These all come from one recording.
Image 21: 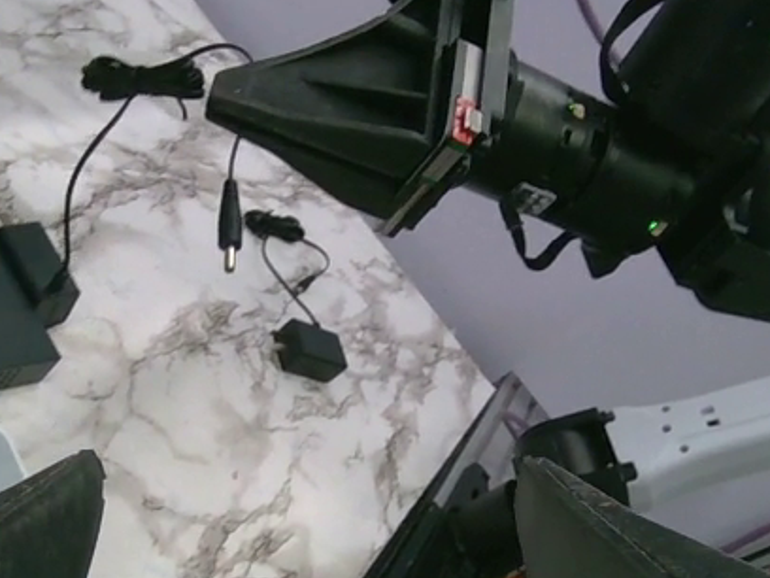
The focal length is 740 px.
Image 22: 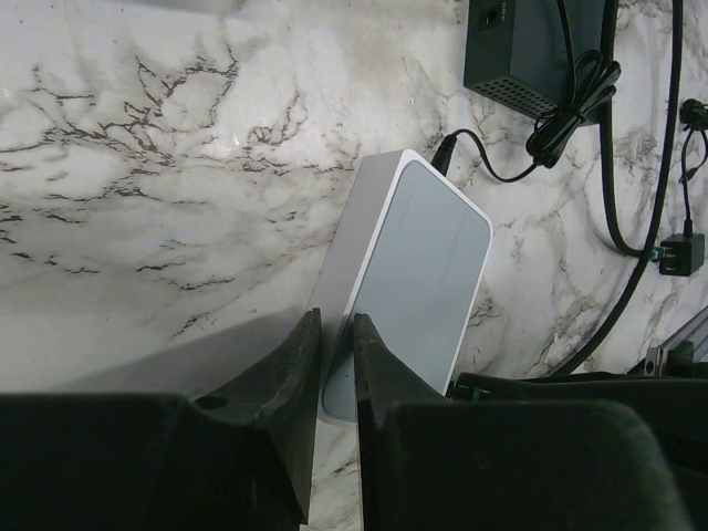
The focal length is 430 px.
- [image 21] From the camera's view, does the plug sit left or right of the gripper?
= left
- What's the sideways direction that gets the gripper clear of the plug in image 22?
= left
